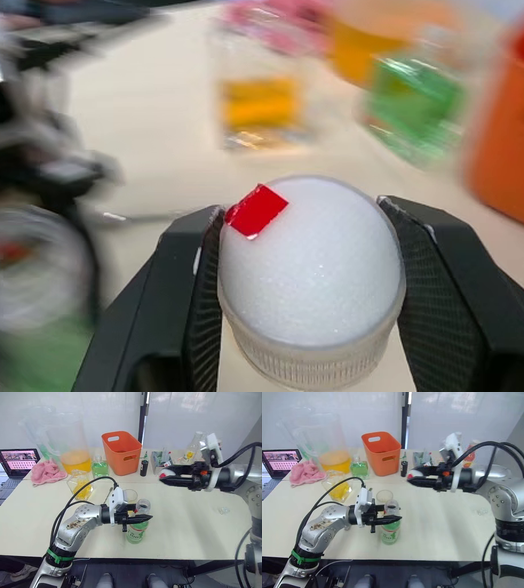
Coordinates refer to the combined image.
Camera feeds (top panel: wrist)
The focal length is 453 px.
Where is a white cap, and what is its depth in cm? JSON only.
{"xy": [311, 275], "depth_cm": 8.1}
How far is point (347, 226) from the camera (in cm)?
8.7
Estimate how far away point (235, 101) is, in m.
0.45
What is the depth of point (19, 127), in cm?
19.8
